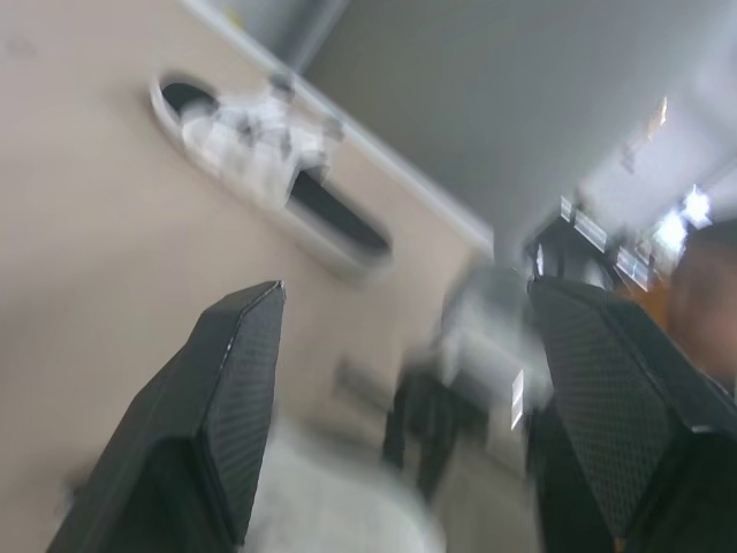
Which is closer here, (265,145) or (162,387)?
(162,387)

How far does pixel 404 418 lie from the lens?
0.758 feet

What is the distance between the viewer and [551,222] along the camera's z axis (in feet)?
0.922

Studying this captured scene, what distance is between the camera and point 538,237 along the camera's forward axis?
28.3 cm

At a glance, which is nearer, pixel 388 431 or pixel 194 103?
pixel 388 431

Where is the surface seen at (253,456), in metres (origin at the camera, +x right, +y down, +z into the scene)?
(-0.019, 0.030, 0.075)

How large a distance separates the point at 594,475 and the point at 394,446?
17.0 cm

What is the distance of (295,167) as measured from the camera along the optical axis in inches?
14.79

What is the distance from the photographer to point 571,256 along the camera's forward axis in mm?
271

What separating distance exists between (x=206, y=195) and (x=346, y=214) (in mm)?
130

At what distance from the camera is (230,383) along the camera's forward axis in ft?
0.218

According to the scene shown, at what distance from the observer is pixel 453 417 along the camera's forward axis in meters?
0.213

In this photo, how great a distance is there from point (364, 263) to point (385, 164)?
38.4 centimetres

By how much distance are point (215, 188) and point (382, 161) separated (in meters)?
0.400

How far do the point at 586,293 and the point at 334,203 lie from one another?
37.0cm

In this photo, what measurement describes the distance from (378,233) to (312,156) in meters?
0.107

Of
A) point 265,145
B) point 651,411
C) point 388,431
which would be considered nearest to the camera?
point 651,411

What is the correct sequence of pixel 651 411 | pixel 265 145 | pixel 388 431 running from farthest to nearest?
pixel 265 145
pixel 388 431
pixel 651 411

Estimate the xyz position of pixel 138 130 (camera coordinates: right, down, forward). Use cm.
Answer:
(-19.6, -12.3, 38.0)

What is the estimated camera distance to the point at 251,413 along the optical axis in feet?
0.244

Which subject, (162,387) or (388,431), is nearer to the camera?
(162,387)

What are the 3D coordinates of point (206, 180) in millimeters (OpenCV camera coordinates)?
(-141, -82, 389)

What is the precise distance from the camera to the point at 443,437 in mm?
219
